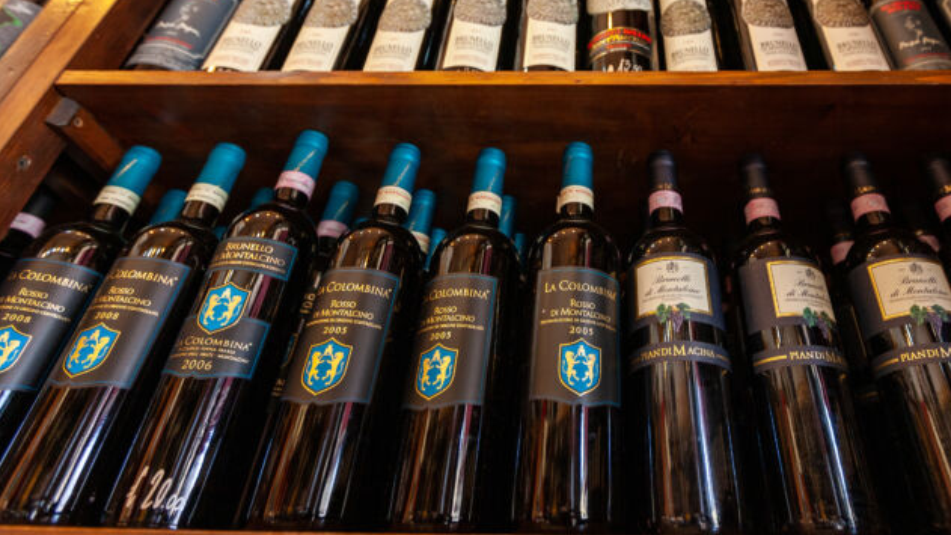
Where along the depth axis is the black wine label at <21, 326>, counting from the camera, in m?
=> About 0.514 metres.
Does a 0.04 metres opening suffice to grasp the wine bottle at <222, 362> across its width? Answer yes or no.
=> No.
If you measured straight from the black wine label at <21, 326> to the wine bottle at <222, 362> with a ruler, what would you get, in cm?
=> About 14.4 centimetres.
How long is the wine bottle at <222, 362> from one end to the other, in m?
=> About 0.276 metres.
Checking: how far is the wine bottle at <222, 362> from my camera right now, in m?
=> About 0.498 metres.
